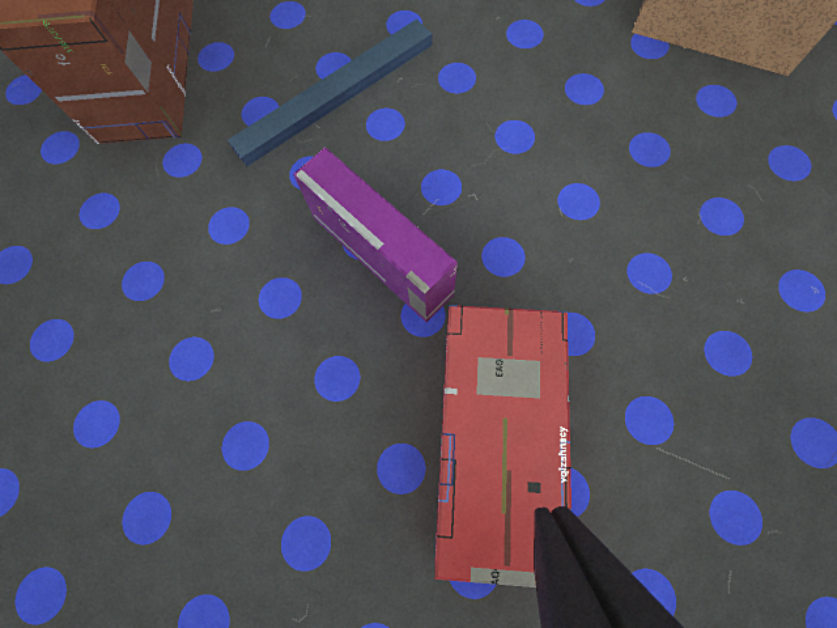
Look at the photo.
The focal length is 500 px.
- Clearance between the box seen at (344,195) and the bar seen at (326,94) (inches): 1.4 inches
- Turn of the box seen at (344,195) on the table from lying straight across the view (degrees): 44°
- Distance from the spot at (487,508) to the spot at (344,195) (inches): 4.0 inches
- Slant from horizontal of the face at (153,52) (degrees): 90°
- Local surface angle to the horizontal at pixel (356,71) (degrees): 0°
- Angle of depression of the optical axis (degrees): 72°
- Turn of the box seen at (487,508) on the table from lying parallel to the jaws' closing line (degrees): 84°
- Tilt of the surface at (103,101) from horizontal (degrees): 90°
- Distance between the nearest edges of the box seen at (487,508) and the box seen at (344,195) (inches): 0.3 inches
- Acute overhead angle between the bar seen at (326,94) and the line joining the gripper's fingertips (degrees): 36°
